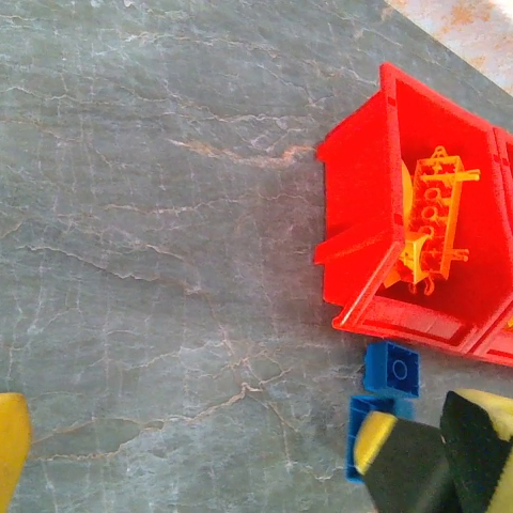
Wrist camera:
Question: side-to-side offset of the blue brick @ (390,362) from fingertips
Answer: right by 10.8 centimeters

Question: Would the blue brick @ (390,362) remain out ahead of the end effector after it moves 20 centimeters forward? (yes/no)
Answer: no

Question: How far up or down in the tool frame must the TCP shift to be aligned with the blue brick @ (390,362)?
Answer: down by 11.8 centimeters

